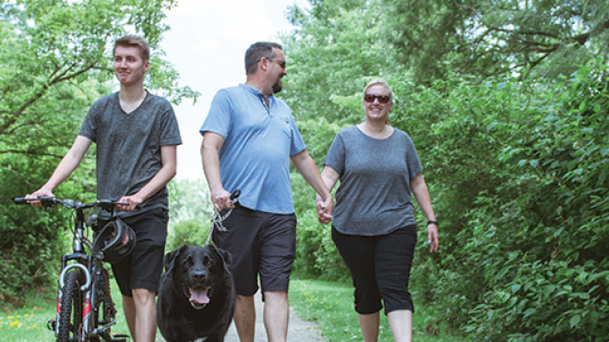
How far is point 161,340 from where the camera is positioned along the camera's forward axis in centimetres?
638

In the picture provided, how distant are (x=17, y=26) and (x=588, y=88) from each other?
13.3m

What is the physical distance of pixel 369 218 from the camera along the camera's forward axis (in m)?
4.39

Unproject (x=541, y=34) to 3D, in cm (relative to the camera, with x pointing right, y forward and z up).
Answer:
(453, 1106, 261)

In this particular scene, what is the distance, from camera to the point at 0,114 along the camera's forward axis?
462 inches

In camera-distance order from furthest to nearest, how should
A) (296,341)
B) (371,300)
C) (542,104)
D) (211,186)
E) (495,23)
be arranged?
1. (495,23)
2. (296,341)
3. (542,104)
4. (371,300)
5. (211,186)

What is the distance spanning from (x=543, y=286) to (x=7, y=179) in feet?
33.5

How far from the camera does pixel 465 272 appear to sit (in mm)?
6582

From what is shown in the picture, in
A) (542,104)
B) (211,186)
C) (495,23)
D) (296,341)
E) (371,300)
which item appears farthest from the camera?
(495,23)

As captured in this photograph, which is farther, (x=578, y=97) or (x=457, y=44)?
(x=457, y=44)

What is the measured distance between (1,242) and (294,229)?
9.28 m

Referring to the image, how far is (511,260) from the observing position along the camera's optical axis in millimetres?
4535

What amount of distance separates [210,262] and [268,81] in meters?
1.37

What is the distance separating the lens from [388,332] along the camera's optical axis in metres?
7.17

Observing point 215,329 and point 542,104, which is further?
point 542,104

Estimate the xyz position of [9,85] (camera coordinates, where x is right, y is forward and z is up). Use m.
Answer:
(-5.74, 11.25, 1.67)

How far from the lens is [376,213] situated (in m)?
4.38

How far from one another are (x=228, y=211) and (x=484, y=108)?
3364mm

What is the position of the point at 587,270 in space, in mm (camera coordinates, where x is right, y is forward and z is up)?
(2080, 4250, -733)

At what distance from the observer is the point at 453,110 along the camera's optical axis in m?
6.45

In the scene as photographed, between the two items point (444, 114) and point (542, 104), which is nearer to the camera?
point (542, 104)

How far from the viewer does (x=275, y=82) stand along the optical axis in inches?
167

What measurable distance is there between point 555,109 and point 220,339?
3057mm
